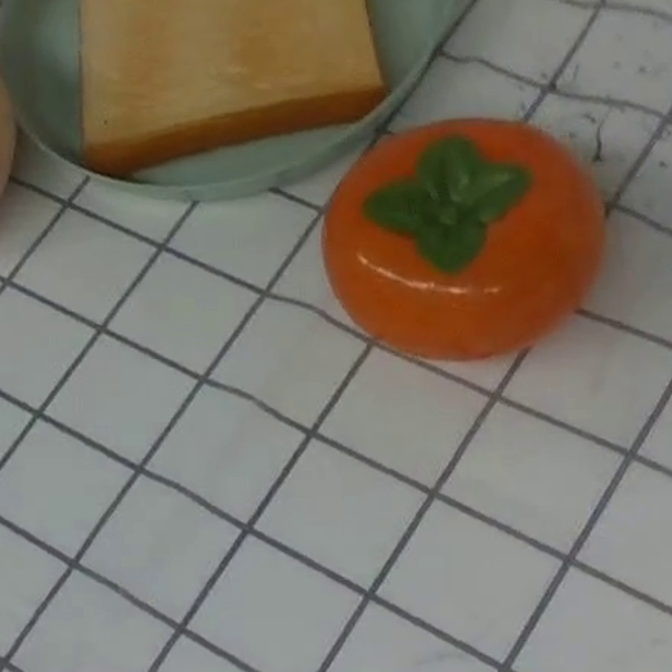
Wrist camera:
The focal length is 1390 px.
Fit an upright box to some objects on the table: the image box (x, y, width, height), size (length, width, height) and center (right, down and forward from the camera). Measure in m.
orange persimmon: [324, 120, 280, 241]; [0.083, 0.070, 0.059]; [0.043, -0.022, 0.464] m

